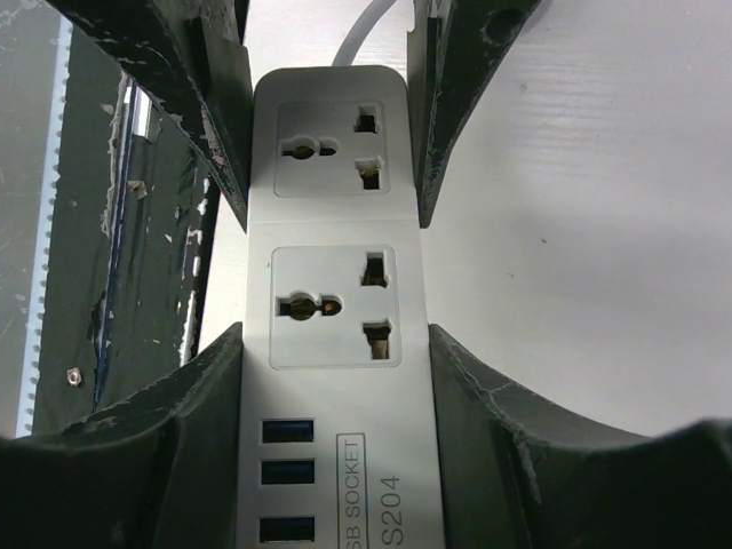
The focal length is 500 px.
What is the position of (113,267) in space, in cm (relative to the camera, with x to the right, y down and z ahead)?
(-15.5, -0.4, 29.5)

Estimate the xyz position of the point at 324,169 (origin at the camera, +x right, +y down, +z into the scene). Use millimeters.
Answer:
(-12, -30, 143)

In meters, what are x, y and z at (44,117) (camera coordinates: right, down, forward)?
(-0.209, -0.102, 0.309)

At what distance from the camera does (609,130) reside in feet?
0.71

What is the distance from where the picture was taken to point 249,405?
8.9cm

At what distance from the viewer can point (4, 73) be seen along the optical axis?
0.32 m

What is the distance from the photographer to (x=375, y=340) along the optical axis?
13.0 cm

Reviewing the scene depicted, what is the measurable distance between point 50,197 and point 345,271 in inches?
10.58

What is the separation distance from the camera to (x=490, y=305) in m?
0.23

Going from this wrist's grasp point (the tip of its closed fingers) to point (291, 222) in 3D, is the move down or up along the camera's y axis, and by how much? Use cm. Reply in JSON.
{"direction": "up", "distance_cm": 3.2}

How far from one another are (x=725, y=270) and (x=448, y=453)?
192 millimetres

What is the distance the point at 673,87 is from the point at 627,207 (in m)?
0.05

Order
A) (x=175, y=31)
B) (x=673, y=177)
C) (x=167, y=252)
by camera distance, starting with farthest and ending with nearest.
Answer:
(x=167, y=252) → (x=673, y=177) → (x=175, y=31)

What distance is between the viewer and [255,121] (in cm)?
14.9

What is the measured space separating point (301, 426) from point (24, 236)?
296 mm

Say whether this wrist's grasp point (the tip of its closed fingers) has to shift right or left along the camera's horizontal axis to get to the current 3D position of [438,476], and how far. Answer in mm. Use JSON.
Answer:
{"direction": "right", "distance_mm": 20}

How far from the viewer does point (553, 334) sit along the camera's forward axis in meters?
0.23

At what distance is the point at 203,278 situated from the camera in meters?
0.28

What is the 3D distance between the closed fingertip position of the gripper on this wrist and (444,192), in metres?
0.12

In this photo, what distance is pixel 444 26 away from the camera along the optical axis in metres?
0.10

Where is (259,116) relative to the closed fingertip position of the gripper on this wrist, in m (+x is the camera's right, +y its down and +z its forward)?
(-0.024, -0.066, 0.000)

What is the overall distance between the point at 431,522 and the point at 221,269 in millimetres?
216

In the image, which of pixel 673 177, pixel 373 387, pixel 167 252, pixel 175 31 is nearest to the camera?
pixel 175 31

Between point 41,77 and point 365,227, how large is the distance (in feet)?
0.97

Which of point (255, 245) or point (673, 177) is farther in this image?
point (673, 177)

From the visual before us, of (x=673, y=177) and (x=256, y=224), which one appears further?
(x=673, y=177)
